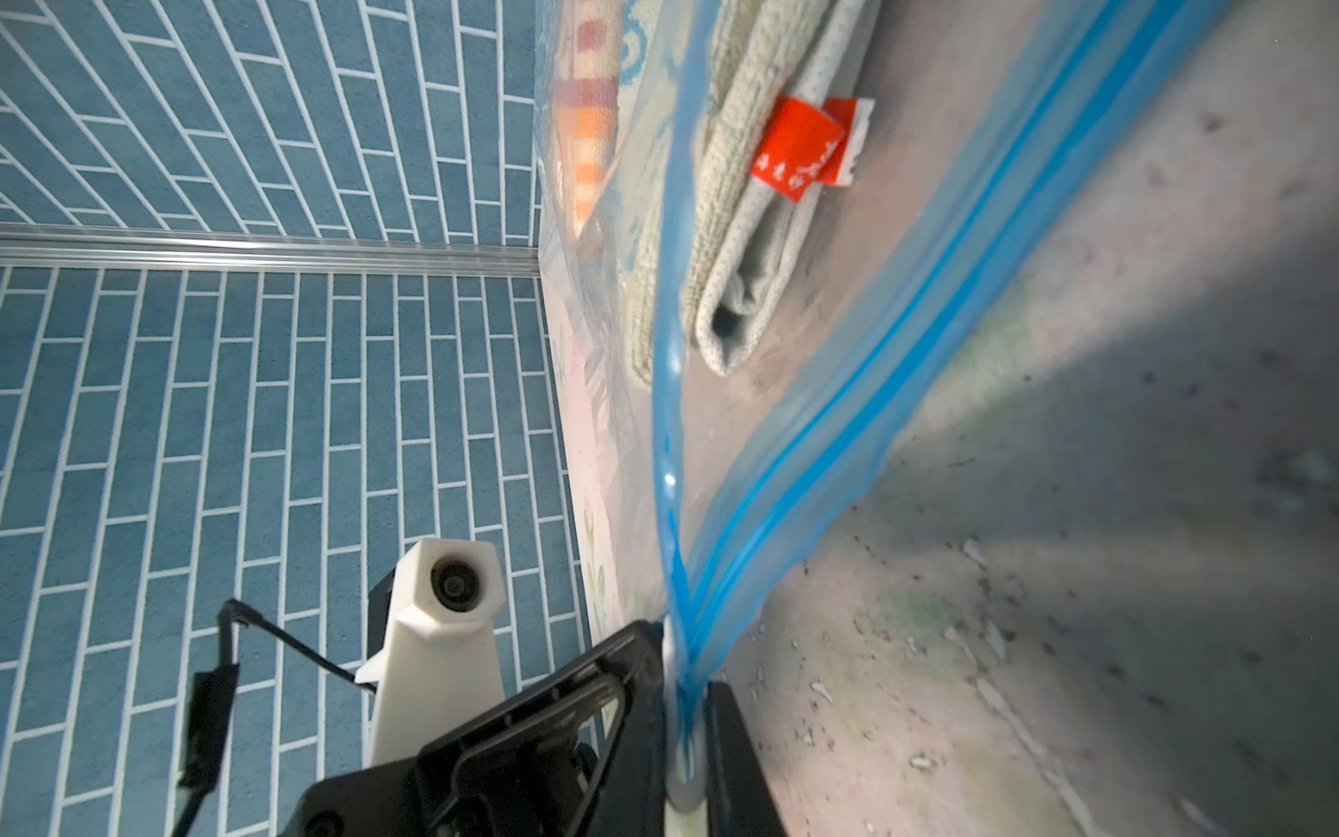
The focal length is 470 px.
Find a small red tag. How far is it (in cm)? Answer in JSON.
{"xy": [802, 137], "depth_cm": 9.5}
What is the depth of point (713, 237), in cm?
11.0
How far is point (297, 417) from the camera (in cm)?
60.7
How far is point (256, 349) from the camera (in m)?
0.62
